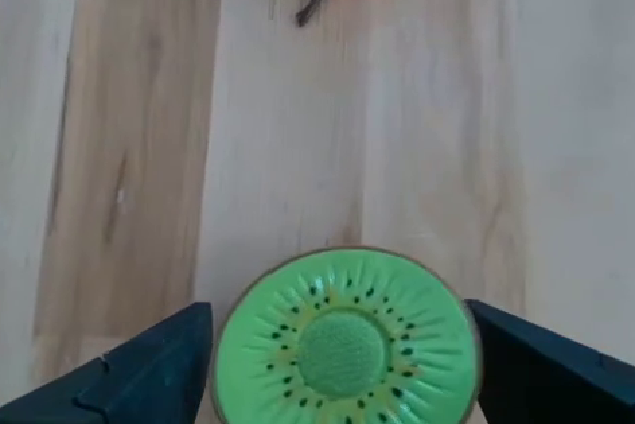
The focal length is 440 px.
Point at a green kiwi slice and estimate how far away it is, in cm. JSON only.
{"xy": [347, 364], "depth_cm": 7.8}
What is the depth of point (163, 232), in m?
0.122
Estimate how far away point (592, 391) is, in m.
0.064
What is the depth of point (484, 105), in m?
0.124
